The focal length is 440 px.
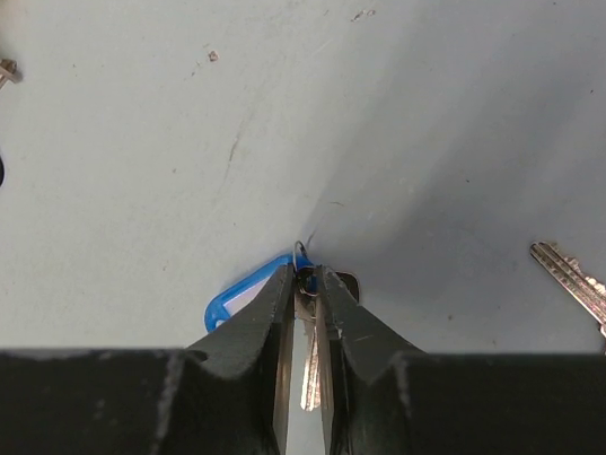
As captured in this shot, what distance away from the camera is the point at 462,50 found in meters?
0.131

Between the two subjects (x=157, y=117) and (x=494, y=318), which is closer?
(x=494, y=318)

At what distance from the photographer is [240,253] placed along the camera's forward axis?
0.553ft

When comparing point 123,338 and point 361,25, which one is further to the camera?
point 123,338

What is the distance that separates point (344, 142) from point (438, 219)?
0.040 meters

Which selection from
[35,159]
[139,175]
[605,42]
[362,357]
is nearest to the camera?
[362,357]

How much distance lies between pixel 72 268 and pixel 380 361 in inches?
7.11

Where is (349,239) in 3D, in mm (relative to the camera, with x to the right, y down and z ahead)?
(16, 4, 150)

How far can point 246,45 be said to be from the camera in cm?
16.0

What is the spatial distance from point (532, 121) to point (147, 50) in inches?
5.74

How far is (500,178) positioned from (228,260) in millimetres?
100

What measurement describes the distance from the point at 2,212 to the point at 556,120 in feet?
0.813

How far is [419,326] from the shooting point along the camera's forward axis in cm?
14.3

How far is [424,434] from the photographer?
0.106 ft

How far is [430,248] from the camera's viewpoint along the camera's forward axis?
14.0 centimetres

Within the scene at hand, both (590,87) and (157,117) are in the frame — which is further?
(157,117)

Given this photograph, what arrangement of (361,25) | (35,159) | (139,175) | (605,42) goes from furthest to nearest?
(35,159), (139,175), (361,25), (605,42)

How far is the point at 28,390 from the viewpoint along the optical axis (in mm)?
33

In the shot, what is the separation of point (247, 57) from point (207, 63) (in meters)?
0.018

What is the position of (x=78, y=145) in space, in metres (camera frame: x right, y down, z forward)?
(-0.101, -0.037, 0.198)

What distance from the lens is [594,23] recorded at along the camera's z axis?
0.383ft

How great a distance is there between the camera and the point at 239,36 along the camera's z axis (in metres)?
0.161

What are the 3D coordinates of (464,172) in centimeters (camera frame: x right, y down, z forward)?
(4.9, -1.7, 13.4)
